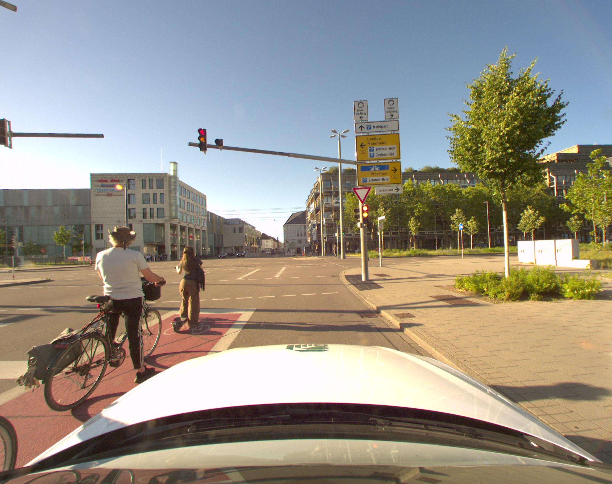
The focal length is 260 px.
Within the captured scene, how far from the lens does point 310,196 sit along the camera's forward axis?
254 ft

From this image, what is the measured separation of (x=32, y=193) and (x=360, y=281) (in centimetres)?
8231

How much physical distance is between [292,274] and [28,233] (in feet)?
254

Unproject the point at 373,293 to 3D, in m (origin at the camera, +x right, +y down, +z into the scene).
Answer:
(2.15, 1.62, 8.13)

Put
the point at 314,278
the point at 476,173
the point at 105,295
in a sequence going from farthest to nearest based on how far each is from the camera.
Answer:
the point at 314,278
the point at 476,173
the point at 105,295

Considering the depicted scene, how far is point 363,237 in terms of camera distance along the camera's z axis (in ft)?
218

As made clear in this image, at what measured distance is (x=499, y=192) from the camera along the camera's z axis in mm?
7312

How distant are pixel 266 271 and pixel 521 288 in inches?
531

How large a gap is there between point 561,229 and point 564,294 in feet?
291

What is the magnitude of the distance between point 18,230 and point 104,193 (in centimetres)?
2059

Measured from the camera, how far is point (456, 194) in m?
57.0

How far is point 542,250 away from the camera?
14855 mm

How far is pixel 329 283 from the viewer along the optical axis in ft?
35.2

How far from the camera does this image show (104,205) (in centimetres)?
6033

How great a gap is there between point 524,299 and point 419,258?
2101cm

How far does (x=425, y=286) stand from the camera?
8714 millimetres

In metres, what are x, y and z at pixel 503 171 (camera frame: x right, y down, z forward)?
(5.66, -1.97, 7.39)

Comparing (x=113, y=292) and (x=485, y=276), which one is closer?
(x=113, y=292)

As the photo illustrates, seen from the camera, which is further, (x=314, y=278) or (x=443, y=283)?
(x=314, y=278)

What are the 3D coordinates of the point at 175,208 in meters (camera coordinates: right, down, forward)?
(-31.88, -8.15, 62.55)

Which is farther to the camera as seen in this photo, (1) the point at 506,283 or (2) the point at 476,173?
(2) the point at 476,173

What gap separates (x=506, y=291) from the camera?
6.10m

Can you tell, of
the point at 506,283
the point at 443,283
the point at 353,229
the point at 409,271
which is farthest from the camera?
the point at 353,229
